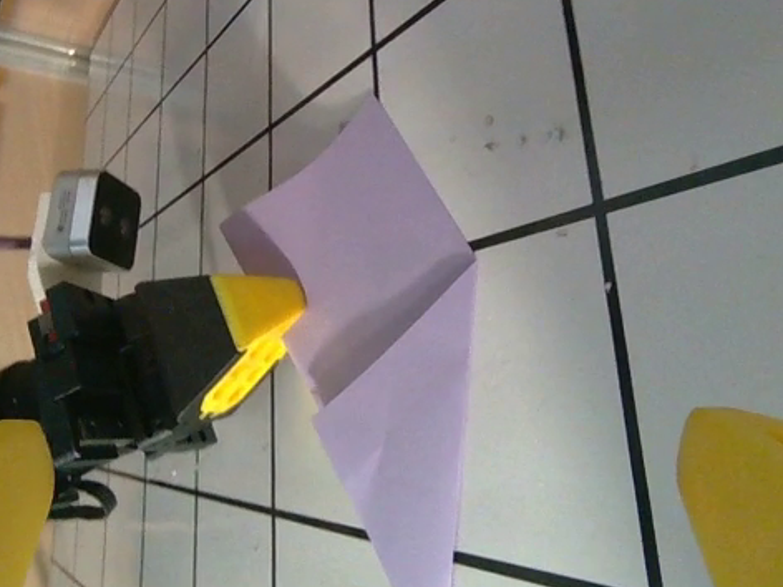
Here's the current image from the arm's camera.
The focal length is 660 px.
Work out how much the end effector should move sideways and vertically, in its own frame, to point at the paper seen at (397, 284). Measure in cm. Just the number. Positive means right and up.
1.8, -6.9
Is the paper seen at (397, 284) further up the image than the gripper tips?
yes
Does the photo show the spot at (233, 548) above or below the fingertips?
below
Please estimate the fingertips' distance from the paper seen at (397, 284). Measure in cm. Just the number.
16.5
